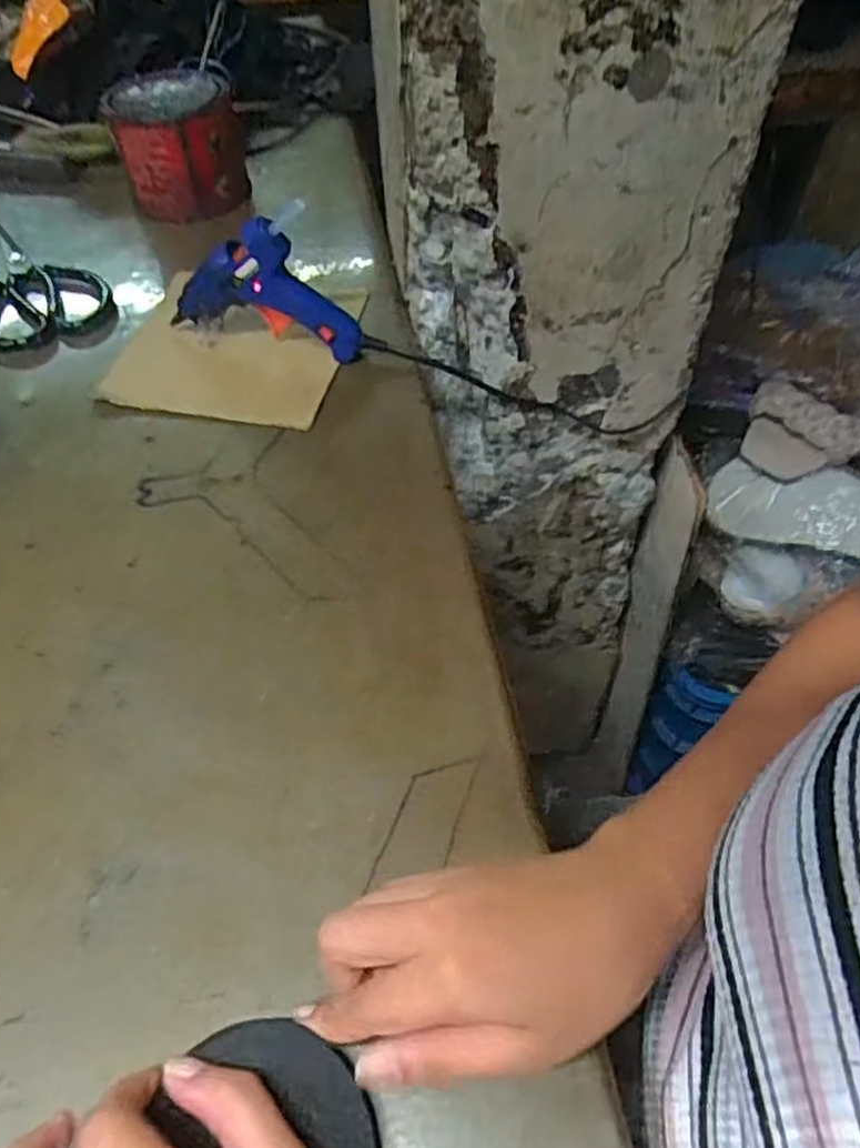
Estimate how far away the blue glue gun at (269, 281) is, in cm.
53.2
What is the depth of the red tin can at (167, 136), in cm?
67.9
